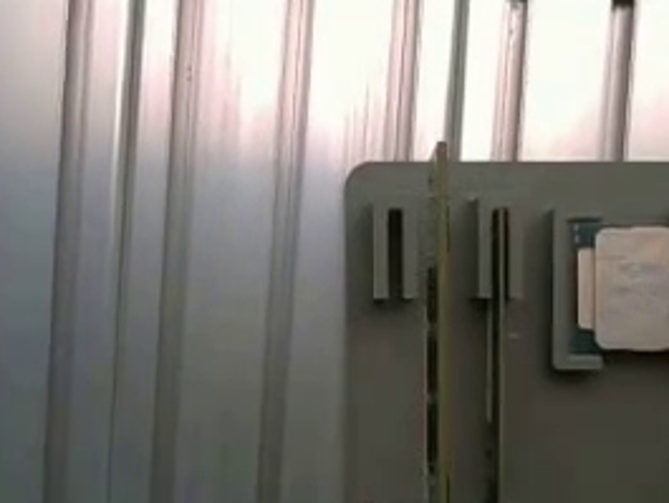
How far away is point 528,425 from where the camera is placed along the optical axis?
1.172ft

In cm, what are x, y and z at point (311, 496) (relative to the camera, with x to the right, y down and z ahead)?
(-0.8, 9.1, 36.4)

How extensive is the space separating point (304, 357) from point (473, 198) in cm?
8.5

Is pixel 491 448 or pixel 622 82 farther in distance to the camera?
pixel 622 82

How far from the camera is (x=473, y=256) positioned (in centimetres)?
35.7

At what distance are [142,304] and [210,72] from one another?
3.50 inches

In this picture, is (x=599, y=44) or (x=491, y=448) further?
(x=599, y=44)

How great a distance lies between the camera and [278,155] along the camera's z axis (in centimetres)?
37.3

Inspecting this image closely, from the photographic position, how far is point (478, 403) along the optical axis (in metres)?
0.357

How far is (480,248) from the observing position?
341 millimetres

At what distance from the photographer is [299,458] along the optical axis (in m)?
0.365

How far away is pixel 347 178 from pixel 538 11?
0.309ft

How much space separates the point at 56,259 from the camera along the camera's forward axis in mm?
371

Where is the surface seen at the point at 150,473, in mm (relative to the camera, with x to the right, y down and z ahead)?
(-68, 83, 366)

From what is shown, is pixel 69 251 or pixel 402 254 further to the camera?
pixel 69 251

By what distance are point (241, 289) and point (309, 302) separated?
0.026 m

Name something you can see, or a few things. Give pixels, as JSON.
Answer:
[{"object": "ram", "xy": [438, 375]}]

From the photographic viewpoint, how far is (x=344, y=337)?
36.5 cm
